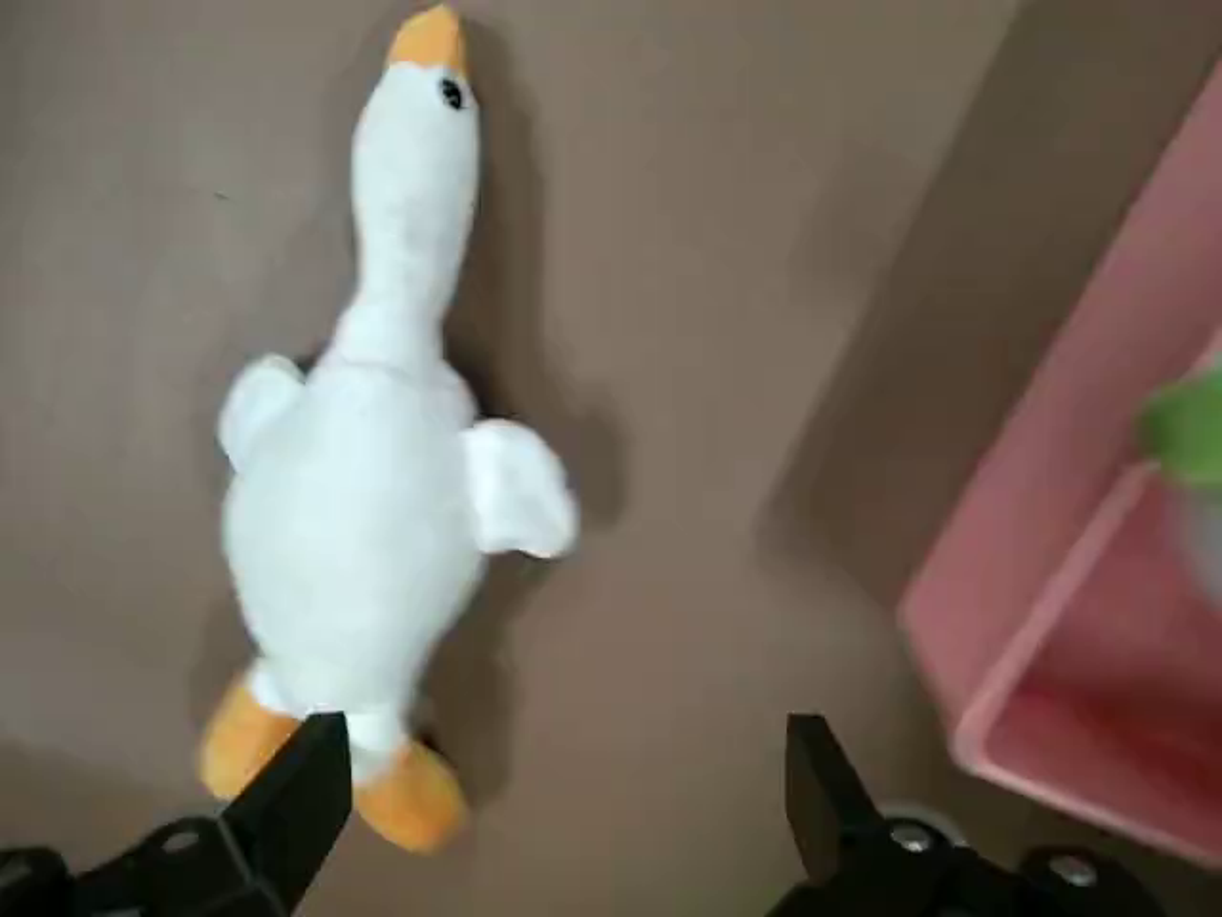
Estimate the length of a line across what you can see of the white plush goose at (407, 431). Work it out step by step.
True size ≈ 14.9 cm
Edge pixels: (246, 367), (573, 497)
Apparent size = √((573 − 246)² + (497 − 367)²) = 352 px
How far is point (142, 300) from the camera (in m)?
0.333
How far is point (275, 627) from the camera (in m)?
0.285
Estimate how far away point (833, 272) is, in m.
0.325
